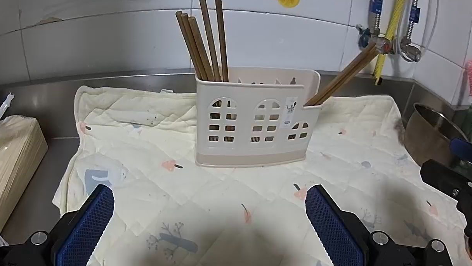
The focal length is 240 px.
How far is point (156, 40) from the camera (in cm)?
38.9
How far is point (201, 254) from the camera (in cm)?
24.0
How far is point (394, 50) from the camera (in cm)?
44.9
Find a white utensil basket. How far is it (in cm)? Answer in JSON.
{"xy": [253, 119], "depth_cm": 32.8}
